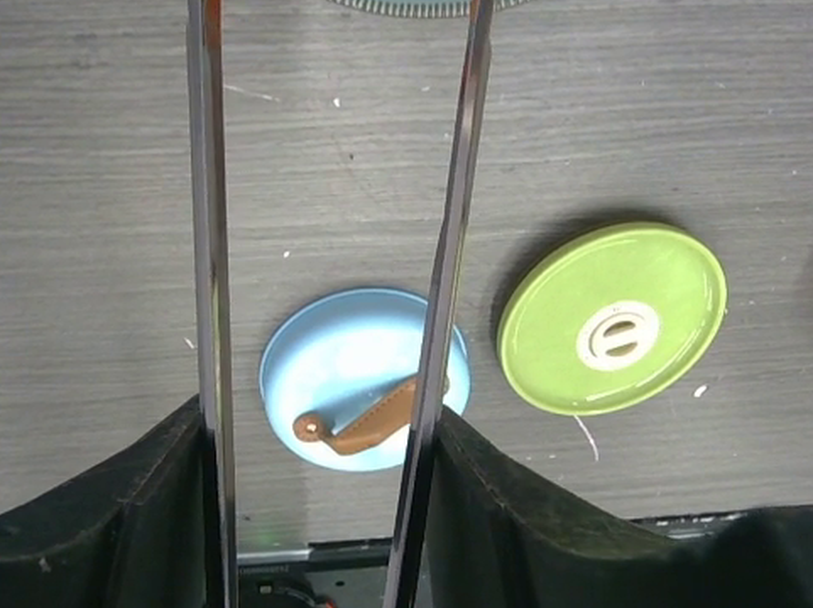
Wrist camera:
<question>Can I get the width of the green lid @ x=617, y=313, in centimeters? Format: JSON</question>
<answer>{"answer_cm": 11.3}</answer>
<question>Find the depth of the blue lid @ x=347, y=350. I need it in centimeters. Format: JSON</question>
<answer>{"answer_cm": 31.6}</answer>
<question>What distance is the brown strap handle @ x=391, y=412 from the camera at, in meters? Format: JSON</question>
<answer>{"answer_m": 0.328}</answer>
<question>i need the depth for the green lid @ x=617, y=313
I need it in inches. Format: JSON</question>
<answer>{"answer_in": 13.1}</answer>
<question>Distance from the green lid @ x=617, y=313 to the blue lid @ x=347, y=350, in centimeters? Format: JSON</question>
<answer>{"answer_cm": 13.9}</answer>
